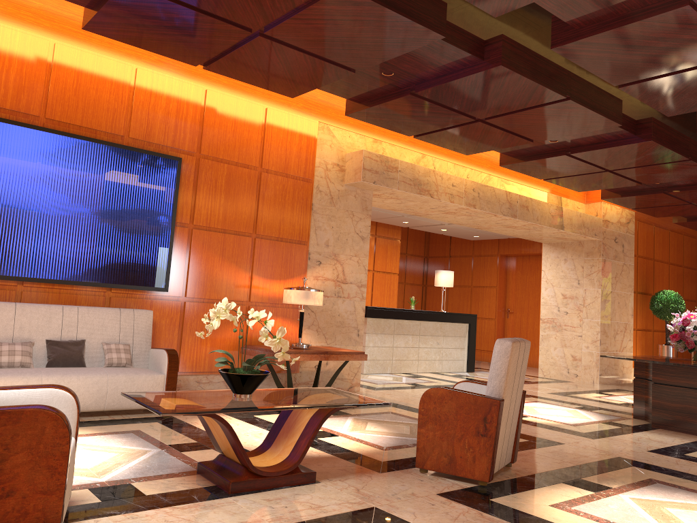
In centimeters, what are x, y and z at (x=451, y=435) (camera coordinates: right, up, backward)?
(69, -133, -405)

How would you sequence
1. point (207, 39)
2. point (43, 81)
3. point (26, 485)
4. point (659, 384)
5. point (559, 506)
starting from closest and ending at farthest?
1. point (26, 485)
2. point (559, 506)
3. point (207, 39)
4. point (43, 81)
5. point (659, 384)

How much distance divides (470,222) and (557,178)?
6.00 ft

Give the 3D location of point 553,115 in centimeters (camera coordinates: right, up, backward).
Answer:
(218, 130, -643)

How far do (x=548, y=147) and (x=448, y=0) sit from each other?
2.86 meters

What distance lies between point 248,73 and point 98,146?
65.7 inches

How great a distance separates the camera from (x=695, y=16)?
4.21m

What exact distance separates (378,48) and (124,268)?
3.31 meters

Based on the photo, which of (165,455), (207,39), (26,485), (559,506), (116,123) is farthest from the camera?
(116,123)

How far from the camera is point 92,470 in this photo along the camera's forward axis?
3685 mm

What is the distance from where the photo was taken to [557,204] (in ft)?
37.4

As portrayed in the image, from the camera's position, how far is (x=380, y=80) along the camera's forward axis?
19.8 ft

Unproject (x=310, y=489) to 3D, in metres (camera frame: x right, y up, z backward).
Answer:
(-0.23, -1.51, -3.61)

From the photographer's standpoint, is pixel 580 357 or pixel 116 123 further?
pixel 580 357

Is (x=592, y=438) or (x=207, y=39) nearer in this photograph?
(x=207, y=39)

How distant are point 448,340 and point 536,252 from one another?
401cm

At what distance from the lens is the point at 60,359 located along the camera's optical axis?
531 centimetres

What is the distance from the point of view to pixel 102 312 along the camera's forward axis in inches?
226

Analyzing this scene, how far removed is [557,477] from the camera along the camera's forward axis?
4.30m

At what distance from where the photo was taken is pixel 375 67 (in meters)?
5.74

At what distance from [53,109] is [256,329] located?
10.5 feet

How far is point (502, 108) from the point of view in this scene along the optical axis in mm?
6330
